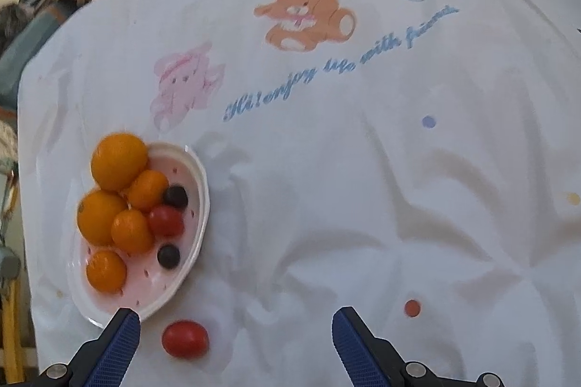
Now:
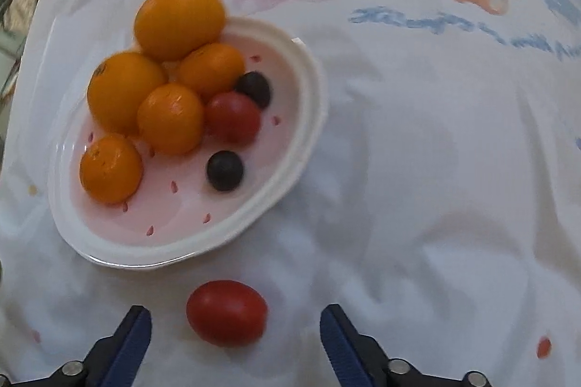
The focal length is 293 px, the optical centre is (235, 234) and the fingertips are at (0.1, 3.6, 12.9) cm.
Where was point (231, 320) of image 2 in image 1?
[188, 343]
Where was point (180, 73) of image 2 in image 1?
[129, 199]
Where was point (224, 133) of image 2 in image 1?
[162, 233]
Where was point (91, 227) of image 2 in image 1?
[104, 309]
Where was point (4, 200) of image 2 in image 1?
[41, 305]
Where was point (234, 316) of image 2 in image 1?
[189, 340]
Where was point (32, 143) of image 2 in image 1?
[50, 262]
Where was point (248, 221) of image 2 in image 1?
[179, 284]
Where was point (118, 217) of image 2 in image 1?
[119, 299]
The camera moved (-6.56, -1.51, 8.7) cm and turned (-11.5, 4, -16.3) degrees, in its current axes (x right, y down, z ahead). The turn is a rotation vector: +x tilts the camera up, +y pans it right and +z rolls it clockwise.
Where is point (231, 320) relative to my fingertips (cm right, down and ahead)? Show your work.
Same point in image 1: (188, 343)
Lens distortion: too large to triangulate
Depth by eye ≈ 12.4 cm
Right of the camera ≈ -0.2 cm
Down from the camera ≈ 3.8 cm
Offset = (right, down, depth) − fingertips = (-0.2, 3.8, 12.4) − (0.1, 3.6, 12.9) = (-0.3, 0.2, -0.5) cm
Between the fingers? yes
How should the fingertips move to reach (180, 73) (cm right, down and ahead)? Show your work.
Same point in image 1: (129, 199)
Lens distortion: large, but it has little effect on this depth
Without the rotation = (129, 199) rotated by (11.5, -4, 16.3) degrees = (123, 101)
Shift in x = 123 − 180 = -57 px
Pixels from centre = 123 − 235 = -112 px
Depth = (focal length × move right − pixels from centre × move ahead) ÷ shift = (293 × (-6.56) − (-112) × 8.7) ÷ (-57) = (-1922.08 − (-974.4)) ÷ (-57) = -947.68 ÷ (-57) = 16.6 cm
Right of the camera ≈ -3.6 cm
Down from the camera ≈ -10.4 cm
Offset = (right, down, depth) − fingertips = (-3.6, -10.4, 16.6) − (0.1, 3.6, 12.9) = (-3.7, -14.0, 3.7) cm
Between the fingers? no
